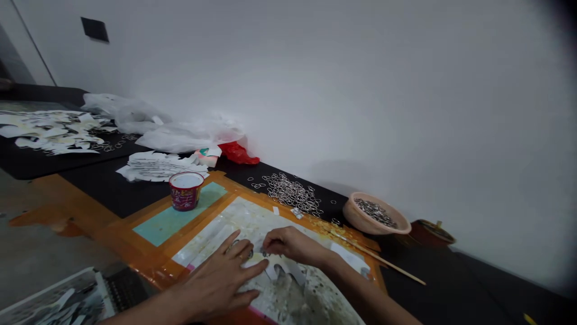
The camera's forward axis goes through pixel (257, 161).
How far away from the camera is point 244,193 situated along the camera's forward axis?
49.4 cm

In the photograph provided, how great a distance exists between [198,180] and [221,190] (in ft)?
0.530

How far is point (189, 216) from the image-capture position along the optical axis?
14.66 inches

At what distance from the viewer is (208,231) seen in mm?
345

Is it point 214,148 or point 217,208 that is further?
point 214,148

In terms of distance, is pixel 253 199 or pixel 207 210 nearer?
pixel 207 210

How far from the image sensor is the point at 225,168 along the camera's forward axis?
0.602 metres

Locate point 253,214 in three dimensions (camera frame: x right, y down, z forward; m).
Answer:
(-0.011, 0.211, 0.426)

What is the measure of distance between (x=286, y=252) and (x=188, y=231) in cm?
22.7

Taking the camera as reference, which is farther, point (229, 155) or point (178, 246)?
point (229, 155)

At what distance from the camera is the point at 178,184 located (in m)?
0.315

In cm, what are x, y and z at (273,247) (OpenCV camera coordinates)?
(3.6, 25.4, 31.5)

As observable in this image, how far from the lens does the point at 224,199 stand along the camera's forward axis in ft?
1.475

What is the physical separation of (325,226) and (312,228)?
5.1cm

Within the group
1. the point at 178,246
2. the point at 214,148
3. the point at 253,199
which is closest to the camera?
the point at 178,246

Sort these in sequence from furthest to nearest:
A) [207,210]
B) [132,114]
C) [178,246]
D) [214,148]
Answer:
1. [132,114]
2. [214,148]
3. [207,210]
4. [178,246]

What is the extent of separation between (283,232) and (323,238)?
0.674 feet

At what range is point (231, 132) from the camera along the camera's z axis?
2.109 feet

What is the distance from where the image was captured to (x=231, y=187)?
505 millimetres

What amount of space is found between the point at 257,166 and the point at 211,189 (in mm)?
279

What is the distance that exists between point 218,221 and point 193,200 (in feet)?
0.323

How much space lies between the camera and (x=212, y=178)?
1.746 feet

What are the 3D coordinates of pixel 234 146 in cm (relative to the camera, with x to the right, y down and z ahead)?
(-10.2, -9.1, 64.6)
